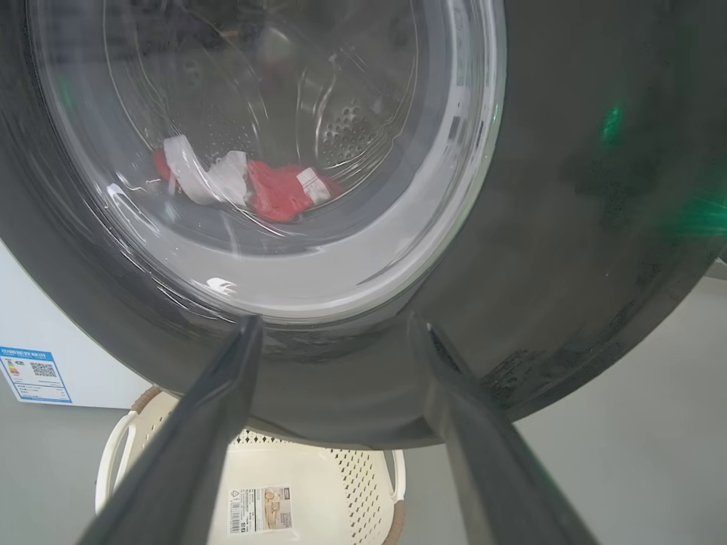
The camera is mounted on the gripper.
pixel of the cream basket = (320,485)
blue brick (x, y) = not in frame
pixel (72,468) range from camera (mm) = 440
